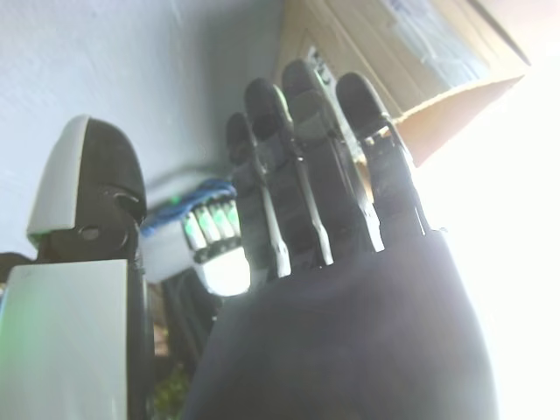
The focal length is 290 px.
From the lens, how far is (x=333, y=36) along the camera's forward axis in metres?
0.208

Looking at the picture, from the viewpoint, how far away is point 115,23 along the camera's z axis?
17.4cm

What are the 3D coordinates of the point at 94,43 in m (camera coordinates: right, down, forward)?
(-0.129, -0.114, 0.178)

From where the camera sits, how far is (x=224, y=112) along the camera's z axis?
30.6 cm

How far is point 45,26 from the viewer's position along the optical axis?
156mm

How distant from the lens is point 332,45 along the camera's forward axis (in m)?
0.212

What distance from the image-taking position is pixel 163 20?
0.617 feet

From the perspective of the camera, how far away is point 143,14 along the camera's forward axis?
0.178 metres

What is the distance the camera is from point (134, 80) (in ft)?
0.711

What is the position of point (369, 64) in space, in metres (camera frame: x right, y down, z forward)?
(0.050, -0.113, 0.204)

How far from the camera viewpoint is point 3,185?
9.66 inches

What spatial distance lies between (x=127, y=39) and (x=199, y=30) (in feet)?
0.163

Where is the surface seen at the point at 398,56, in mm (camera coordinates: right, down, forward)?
(72, -121, 209)
